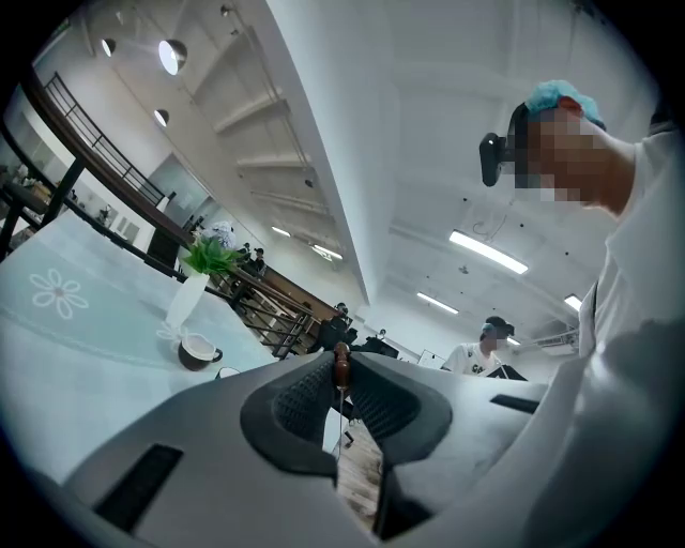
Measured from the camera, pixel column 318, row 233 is 5.589 m away.
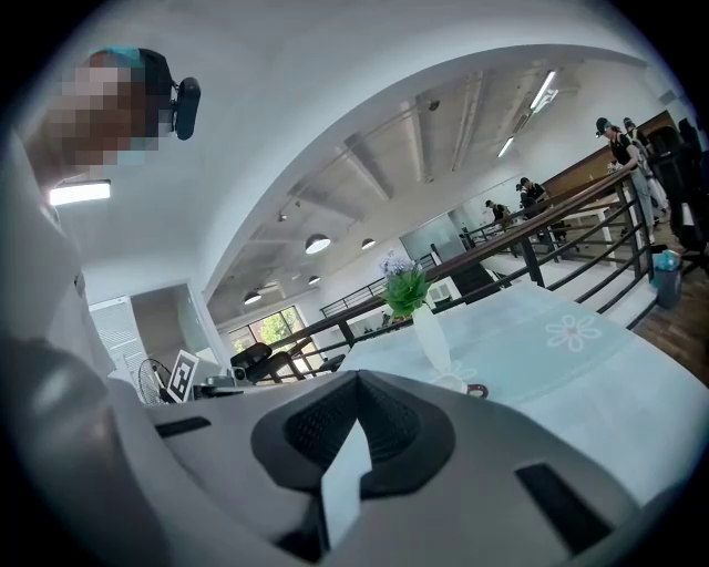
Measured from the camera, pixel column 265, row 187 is 1.226 m away.
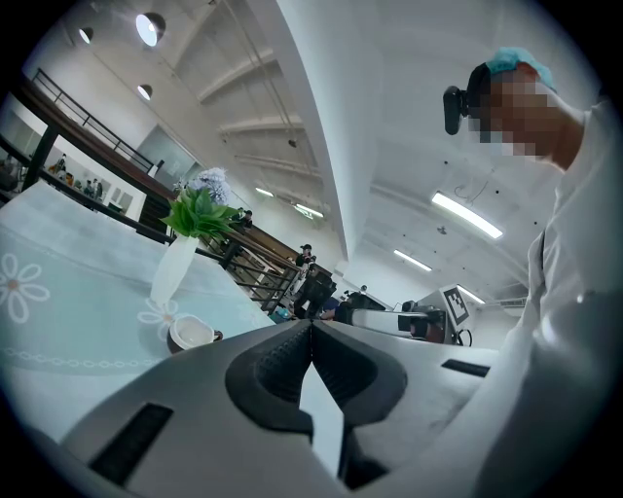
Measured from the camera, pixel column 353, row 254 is 5.376 m away.
